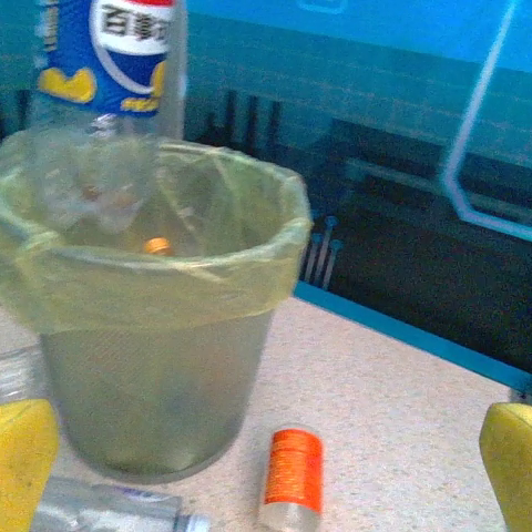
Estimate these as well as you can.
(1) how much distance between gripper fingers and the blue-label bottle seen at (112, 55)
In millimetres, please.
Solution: 164
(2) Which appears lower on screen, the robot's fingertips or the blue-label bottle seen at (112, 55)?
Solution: the robot's fingertips
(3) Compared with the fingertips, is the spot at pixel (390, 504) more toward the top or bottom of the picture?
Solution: bottom
